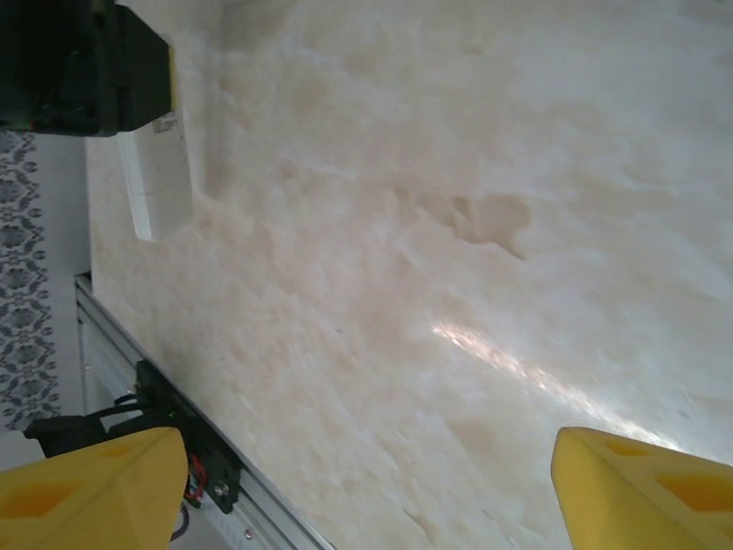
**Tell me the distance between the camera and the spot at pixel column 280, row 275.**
32.6 cm

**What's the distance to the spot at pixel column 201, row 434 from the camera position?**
44.1 cm

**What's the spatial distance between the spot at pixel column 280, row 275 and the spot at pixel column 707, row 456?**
25.7 cm

